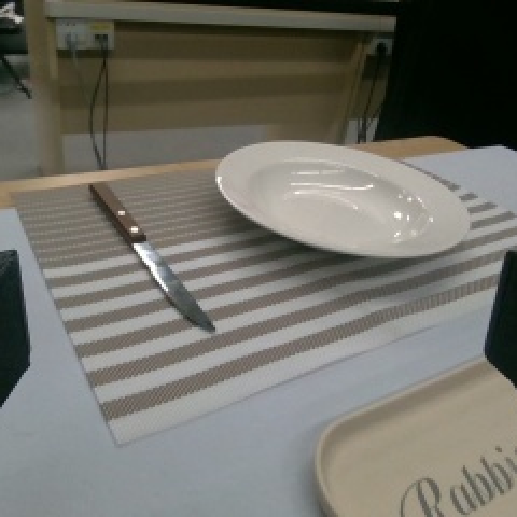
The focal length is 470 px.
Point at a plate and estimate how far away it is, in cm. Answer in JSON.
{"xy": [341, 197], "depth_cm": 45.2}
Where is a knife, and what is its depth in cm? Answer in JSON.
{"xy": [149, 255], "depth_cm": 34.7}
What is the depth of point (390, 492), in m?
0.207
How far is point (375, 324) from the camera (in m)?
0.310
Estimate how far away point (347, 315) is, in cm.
31.4
